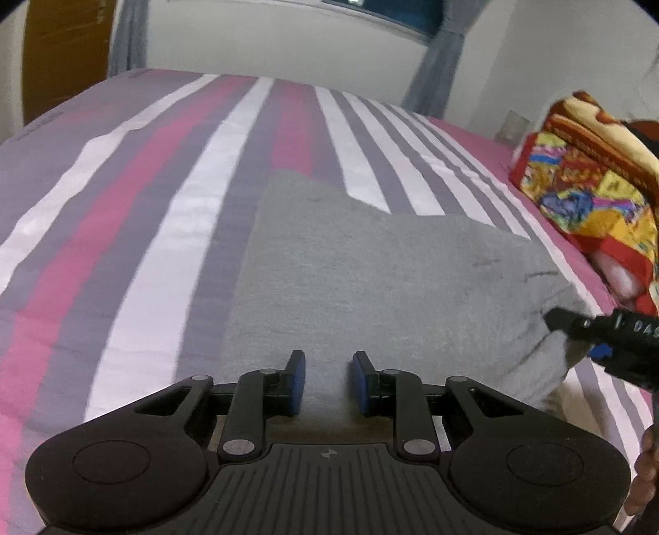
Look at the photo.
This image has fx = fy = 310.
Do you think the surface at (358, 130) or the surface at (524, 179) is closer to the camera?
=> the surface at (358, 130)
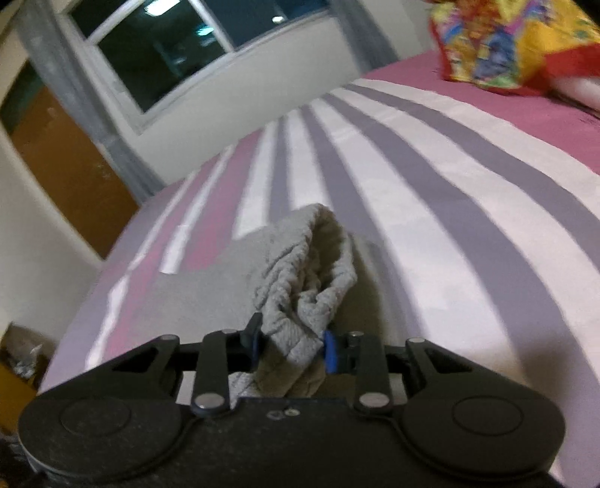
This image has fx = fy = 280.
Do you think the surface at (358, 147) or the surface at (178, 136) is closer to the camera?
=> the surface at (358, 147)
